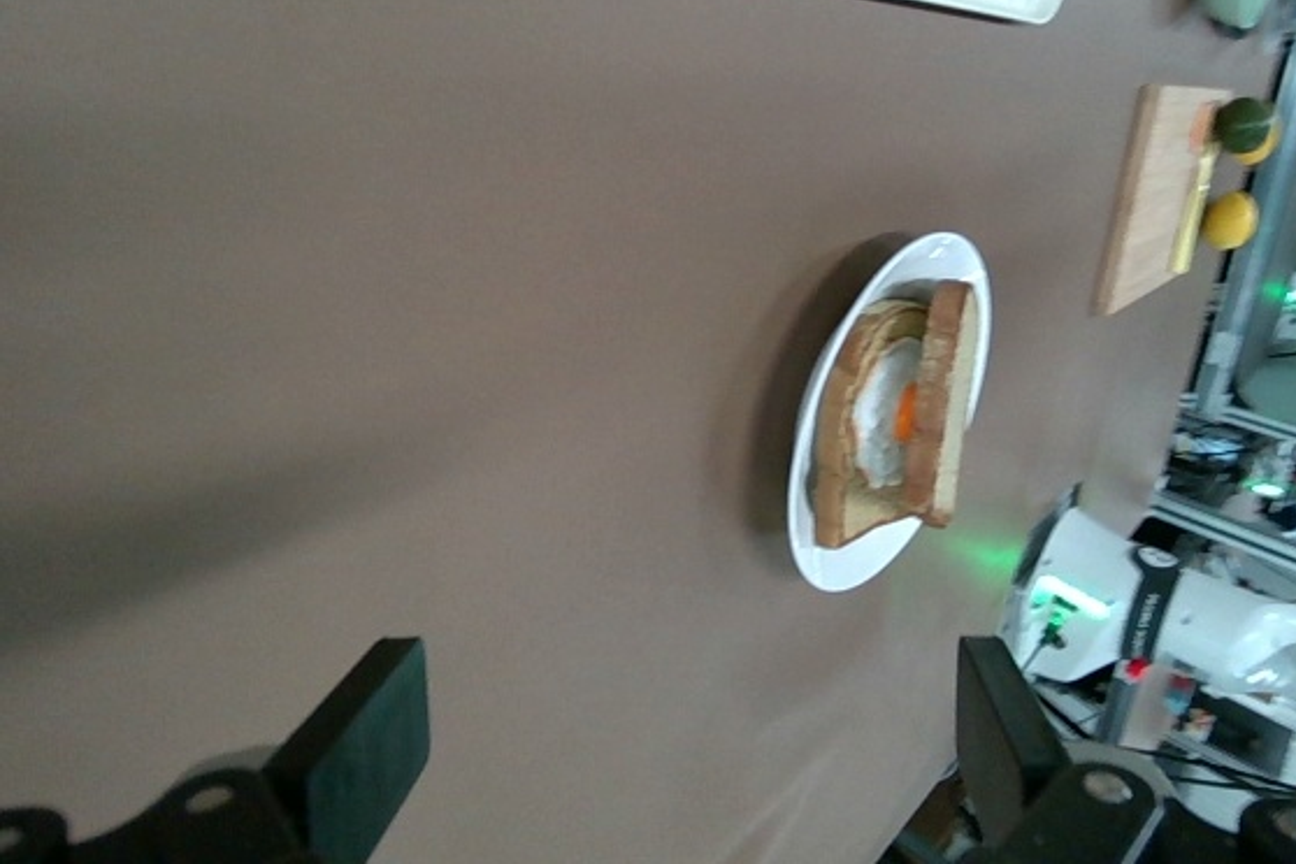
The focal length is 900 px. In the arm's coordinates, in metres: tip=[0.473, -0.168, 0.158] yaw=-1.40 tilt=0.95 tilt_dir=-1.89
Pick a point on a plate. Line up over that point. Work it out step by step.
Plate: at (839, 558)
Spot straight below the gripper: (275, 379)
Offset right in the picture ≈ 0.256 m
Offset up in the picture ≈ -0.236 m
Picture right, in the arm's axes = (cos(yaw), sin(yaw)) = (cos(-1.40), sin(-1.40)) = (0.170, -0.985)
Picture up, in the arm's axes = (-sin(yaw), cos(yaw)) = (0.985, 0.170)
Move = offset right × picture right + offset up × picture up = 0.256 × (0.170, -0.985) + (-0.236) × (0.985, 0.170) = (-0.189, -0.292) m
Goal = tip + move = (0.473, -0.168) + (-0.189, -0.292) = (0.284, -0.460) m
Distance to move = √((-0.189)² + (-0.292)²) = 0.348 m
Lined up before moving (within 0.02 m)? 0.348 ≥ 0.02, so no
